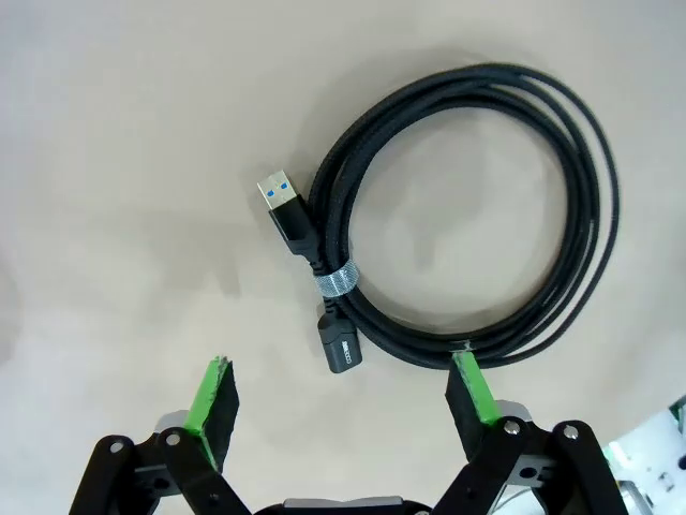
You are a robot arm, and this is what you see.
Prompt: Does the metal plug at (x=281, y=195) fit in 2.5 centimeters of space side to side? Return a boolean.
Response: True

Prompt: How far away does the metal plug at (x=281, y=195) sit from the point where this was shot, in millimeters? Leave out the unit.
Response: 147

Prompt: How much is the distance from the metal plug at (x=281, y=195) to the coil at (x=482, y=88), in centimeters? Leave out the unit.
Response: 9.1

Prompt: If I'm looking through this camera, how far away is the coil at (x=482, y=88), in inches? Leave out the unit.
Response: 5.4

